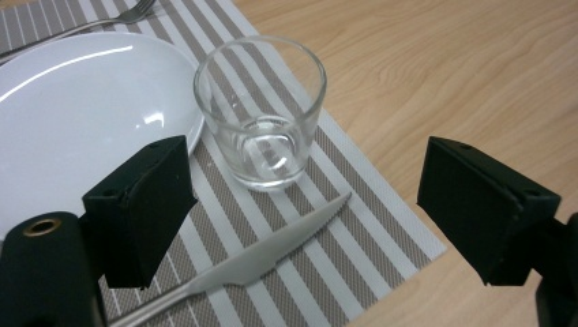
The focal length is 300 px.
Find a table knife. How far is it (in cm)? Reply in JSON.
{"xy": [246, 266], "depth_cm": 19.0}
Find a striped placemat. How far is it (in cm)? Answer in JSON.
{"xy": [376, 245], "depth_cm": 20.3}
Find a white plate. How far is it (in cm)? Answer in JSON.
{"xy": [97, 98], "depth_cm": 26.2}
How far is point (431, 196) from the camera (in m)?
0.096
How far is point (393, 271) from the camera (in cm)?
19.5
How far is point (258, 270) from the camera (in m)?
0.189
